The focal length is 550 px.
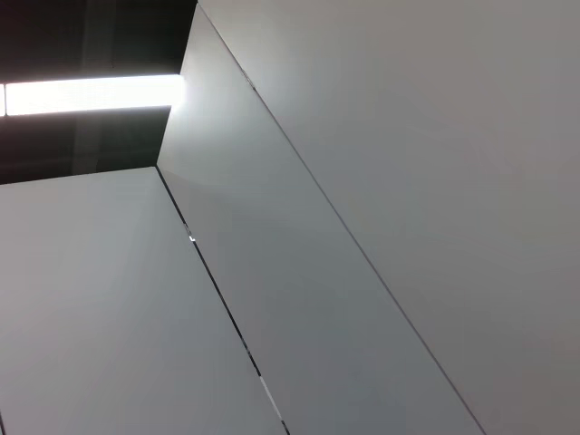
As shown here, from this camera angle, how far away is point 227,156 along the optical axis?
1013 millimetres

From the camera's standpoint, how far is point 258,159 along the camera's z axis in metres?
0.923

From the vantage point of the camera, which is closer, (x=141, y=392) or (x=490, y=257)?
(x=490, y=257)

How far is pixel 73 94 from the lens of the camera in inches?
45.09

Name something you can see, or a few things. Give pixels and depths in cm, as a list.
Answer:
- ceiling light (91, 92): 115.2 cm

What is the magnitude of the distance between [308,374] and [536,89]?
0.571 meters

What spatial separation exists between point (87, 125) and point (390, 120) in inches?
77.89

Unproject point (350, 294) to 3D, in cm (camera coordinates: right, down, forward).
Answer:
(7.7, 10.9, 78.1)

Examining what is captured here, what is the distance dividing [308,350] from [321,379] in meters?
0.049

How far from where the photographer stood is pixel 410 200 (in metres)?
0.658

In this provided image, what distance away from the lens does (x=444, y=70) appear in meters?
0.587

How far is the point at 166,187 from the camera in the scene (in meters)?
1.270

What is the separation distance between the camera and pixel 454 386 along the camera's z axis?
2.139 ft

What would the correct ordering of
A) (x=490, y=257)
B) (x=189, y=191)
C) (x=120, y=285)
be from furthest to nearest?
(x=189, y=191) > (x=120, y=285) > (x=490, y=257)

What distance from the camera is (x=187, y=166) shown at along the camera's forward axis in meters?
1.158

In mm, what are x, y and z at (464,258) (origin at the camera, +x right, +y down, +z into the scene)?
(186, 44, 608)

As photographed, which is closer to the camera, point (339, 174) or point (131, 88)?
point (339, 174)

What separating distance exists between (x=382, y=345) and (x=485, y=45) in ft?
1.315
